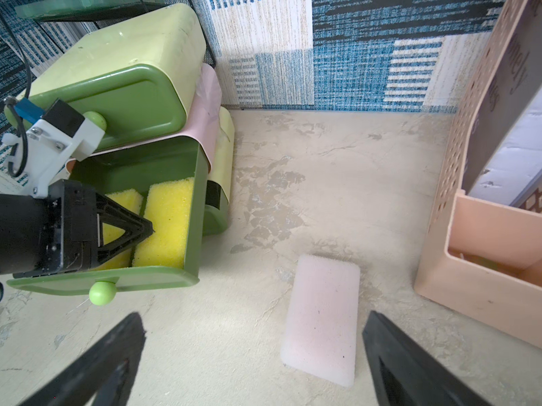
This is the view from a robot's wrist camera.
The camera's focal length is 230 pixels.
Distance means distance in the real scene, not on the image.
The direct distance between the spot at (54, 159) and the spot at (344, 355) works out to 0.319 m.
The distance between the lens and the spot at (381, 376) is 0.092 m.
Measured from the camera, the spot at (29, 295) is 0.354 m away.
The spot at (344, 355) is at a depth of 0.225 m.
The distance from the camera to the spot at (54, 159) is 0.194 m.
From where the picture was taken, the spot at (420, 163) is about 0.374 m away.
